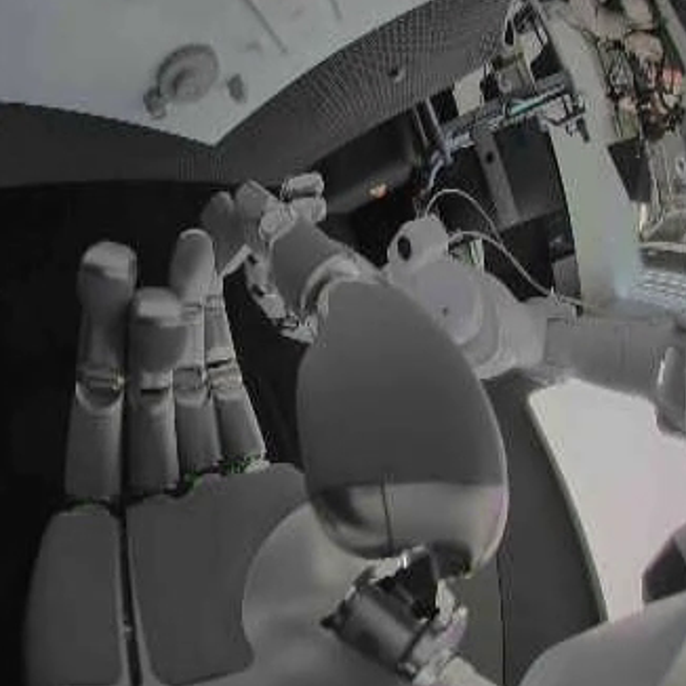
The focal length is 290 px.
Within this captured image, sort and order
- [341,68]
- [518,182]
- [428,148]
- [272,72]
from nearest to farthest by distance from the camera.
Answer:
1. [272,72]
2. [341,68]
3. [518,182]
4. [428,148]

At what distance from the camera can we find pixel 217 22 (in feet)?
0.508

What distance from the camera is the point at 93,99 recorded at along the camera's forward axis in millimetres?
137

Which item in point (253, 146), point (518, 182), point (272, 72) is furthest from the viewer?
point (518, 182)

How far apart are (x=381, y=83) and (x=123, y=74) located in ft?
1.421

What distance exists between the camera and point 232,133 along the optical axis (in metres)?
0.353

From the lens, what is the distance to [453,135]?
40.08 inches

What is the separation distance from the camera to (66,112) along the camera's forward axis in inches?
4.95

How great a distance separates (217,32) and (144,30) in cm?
6.9

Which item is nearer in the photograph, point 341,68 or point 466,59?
point 341,68

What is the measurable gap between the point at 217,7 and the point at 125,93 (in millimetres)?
107

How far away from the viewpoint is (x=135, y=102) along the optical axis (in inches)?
6.93

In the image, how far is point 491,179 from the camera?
976 mm

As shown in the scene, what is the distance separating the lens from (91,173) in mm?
221

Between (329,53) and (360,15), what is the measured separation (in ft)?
0.206

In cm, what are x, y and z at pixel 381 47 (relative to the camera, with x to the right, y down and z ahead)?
(7.6, -32.4, 31.5)

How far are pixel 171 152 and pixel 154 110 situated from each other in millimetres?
138

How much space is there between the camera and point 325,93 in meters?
0.381

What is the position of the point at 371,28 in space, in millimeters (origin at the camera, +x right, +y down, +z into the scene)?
(55, -298, 262)

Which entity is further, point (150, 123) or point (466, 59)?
point (466, 59)

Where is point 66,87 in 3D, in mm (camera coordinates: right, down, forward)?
(-202, -157, 106)

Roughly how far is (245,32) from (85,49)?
14.3 cm

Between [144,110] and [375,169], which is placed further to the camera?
[375,169]
